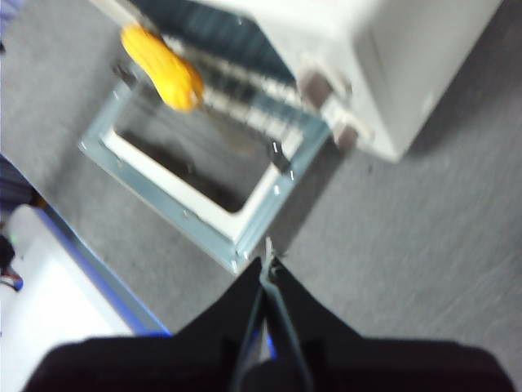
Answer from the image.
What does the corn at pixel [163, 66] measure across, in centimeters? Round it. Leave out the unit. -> 3
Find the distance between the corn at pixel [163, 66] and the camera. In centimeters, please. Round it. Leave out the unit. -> 33
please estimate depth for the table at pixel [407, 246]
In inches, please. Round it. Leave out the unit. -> 12
